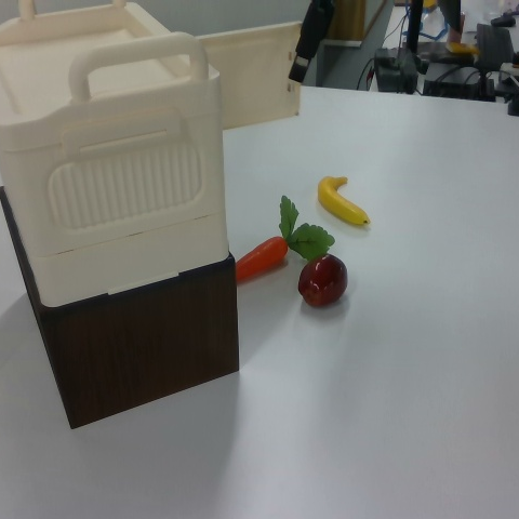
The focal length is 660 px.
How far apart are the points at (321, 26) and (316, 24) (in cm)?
0.8
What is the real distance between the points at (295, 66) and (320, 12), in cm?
8.2
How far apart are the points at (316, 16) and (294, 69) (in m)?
0.08
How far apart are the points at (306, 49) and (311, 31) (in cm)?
2.4
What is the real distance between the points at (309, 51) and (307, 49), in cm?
0.4
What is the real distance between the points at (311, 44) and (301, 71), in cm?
10.0
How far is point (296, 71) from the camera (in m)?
0.91
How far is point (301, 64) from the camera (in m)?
0.90
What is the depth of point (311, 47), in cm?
98.6
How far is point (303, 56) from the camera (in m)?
0.90
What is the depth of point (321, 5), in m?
0.87
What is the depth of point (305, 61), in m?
0.90
